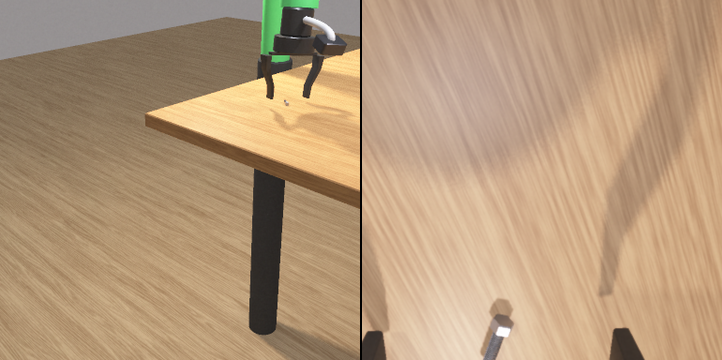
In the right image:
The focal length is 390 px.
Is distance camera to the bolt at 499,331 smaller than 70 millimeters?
No
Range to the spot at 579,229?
15.2 centimeters
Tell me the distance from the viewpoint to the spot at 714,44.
13.9 centimeters
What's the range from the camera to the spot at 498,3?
12.0 centimeters
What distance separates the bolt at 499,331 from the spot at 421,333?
3.1 centimeters
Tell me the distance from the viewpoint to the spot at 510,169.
13.8 centimeters
